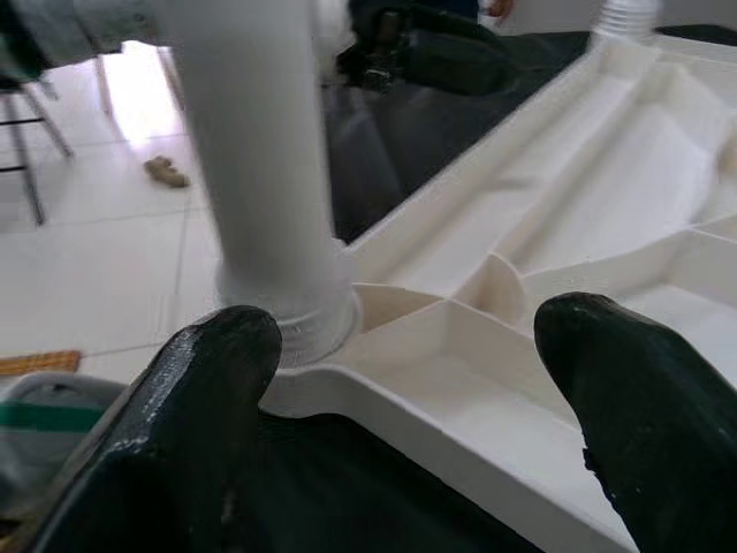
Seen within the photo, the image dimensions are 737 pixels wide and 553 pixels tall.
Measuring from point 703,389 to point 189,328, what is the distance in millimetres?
83

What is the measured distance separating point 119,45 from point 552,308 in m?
0.297

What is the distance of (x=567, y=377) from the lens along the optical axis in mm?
92

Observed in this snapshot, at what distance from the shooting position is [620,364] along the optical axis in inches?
2.93

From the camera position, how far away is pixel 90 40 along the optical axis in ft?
0.885

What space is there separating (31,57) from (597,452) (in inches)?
13.14

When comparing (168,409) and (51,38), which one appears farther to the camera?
(51,38)

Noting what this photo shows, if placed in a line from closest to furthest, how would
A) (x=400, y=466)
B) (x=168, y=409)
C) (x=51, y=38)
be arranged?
(x=168, y=409) → (x=400, y=466) → (x=51, y=38)

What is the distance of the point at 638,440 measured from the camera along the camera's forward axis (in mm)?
69

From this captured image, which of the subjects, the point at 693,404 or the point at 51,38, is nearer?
the point at 693,404

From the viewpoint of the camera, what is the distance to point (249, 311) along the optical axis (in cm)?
10.0

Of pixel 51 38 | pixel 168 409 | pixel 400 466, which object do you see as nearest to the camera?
pixel 168 409

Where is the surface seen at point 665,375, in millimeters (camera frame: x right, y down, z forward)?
(42, 15, 66)

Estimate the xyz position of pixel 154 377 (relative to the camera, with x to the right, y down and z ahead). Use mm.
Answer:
(-31, 15, 66)

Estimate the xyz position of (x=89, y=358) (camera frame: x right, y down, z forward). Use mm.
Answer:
(-550, 172, 915)

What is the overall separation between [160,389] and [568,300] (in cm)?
7.1

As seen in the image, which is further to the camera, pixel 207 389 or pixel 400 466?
pixel 400 466

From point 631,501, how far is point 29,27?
0.340 m

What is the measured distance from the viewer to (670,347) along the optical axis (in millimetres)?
69

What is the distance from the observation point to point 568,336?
9.1cm

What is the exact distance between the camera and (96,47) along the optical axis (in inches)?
10.74

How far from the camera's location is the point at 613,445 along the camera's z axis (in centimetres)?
7.6
